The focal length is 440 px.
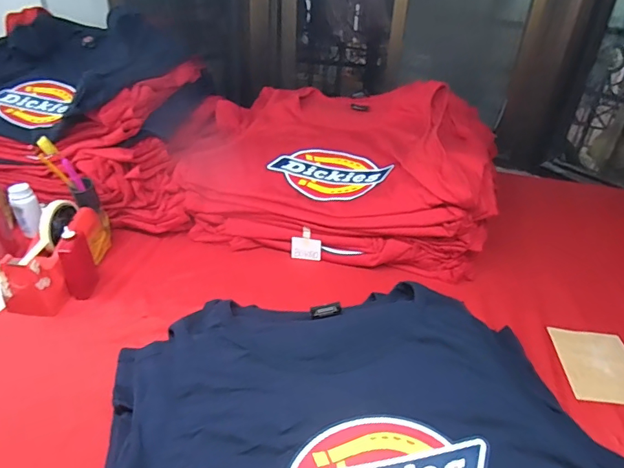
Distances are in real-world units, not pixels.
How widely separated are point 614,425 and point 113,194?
852 millimetres

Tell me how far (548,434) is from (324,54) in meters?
1.43

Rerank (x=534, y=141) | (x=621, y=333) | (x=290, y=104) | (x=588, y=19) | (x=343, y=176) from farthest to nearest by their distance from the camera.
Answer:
(x=534, y=141) > (x=588, y=19) > (x=290, y=104) > (x=343, y=176) > (x=621, y=333)

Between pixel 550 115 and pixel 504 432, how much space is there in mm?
1128

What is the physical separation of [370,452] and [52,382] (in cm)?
44.1

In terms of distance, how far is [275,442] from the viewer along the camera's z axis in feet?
1.48

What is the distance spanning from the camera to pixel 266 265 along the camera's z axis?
0.78 metres

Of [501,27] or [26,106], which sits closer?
[26,106]

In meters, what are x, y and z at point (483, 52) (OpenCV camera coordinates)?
(0.510, -0.540, 1.306)

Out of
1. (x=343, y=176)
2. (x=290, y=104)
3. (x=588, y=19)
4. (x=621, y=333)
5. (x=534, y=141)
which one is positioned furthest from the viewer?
(x=534, y=141)

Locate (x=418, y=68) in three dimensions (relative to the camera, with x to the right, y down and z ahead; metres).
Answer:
(0.336, -0.522, 1.380)

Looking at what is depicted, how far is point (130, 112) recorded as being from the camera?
2.541 feet

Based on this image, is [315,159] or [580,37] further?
[580,37]

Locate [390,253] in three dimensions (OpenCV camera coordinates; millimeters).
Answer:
(138, 34, 767)

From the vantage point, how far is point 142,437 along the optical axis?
43.4 cm

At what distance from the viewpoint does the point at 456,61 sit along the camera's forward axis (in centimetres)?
134.7

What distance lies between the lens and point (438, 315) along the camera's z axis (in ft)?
1.89

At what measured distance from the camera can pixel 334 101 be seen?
3.213 ft

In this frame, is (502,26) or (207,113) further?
(502,26)

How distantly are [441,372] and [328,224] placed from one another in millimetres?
355

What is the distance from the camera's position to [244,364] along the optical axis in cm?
50.7

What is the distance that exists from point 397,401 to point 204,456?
0.21 m

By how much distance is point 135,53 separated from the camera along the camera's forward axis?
0.90 meters
